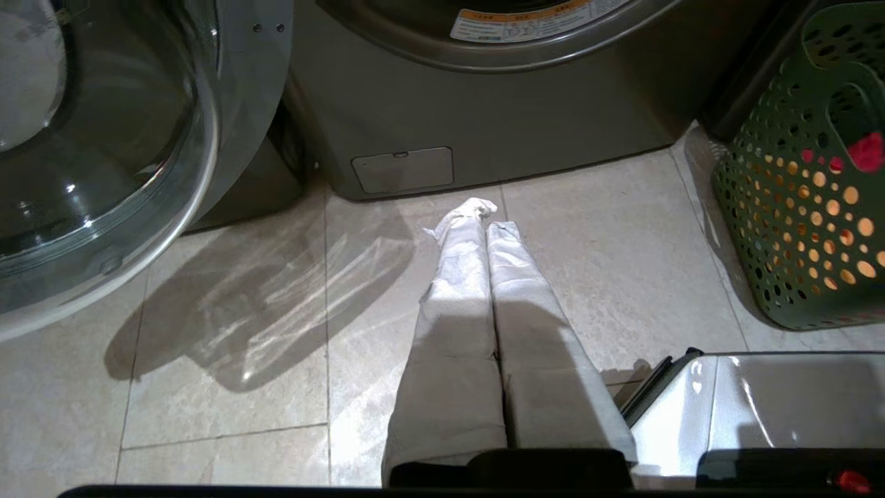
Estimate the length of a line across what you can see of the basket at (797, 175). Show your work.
Real size ≈ 38.7 cm
Edge pixels: (797, 48), (797, 329)
Size in pixels = 329 − 48 = 281 px
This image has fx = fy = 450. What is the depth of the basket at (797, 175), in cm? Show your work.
Depth = focal length × real size / size in pixels = 450 × 38.7 / 281 = 62.0 cm
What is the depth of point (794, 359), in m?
0.447
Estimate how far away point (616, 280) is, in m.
0.745
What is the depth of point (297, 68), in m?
0.541
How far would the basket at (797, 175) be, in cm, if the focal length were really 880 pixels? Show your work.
Depth = focal length × real size / size in pixels = 880 × 38.7 / 281 = 121.2 cm
